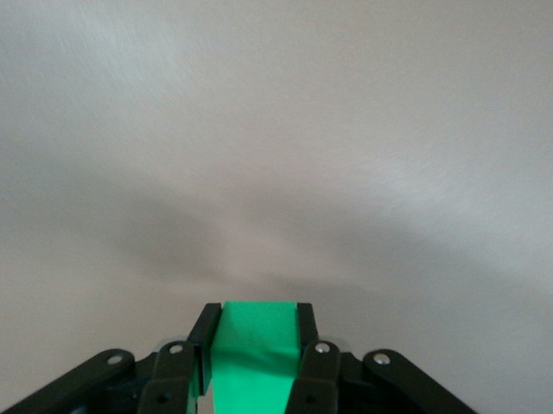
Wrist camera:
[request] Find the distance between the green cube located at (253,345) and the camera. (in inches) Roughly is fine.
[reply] 5 inches
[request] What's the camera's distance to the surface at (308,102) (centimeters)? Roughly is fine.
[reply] 22 centimeters
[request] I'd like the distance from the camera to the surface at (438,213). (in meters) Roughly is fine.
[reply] 0.24 meters
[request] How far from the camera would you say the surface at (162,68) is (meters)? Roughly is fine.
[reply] 0.21 meters
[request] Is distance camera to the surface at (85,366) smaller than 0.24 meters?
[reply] yes
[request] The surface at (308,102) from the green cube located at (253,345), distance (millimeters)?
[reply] 156 millimeters
